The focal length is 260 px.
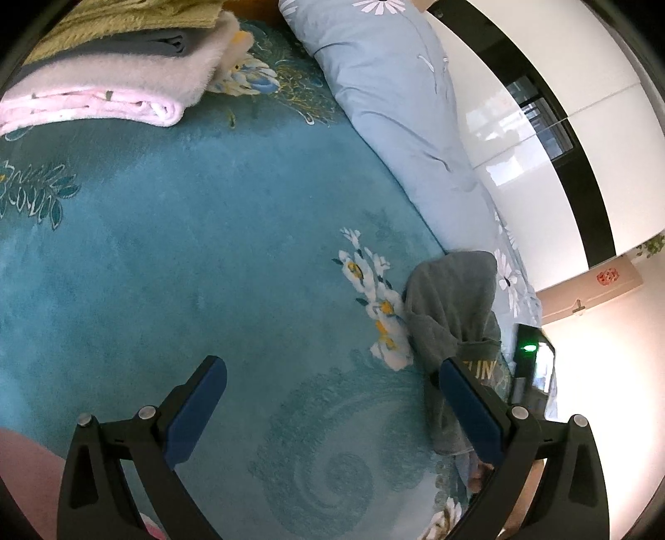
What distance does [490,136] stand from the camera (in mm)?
1158

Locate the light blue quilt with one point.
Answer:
(395, 104)

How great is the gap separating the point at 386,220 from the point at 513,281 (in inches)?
23.62

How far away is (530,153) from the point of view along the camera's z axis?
3.505 ft

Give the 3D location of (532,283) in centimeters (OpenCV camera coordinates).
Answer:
(150.2, -0.5, 146.8)

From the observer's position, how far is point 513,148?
3.658ft

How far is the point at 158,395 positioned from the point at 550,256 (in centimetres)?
206.7

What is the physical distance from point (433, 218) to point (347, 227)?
0.261 m

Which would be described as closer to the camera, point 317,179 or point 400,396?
point 400,396

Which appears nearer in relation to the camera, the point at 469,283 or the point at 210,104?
the point at 210,104

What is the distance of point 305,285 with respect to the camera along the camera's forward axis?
251mm

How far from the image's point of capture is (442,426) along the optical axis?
0.901ft

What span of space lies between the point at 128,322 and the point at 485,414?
0.205 metres

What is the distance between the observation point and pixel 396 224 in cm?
41.4

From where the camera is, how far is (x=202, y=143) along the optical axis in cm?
22.1

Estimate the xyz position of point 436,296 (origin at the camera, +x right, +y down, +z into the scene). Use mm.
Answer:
(164, 19, 374)

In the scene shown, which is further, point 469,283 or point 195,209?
point 469,283

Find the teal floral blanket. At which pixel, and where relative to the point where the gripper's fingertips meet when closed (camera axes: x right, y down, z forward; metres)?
(208, 249), offset (-0.103, -0.064, 0.064)

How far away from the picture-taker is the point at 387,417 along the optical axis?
0.841 ft
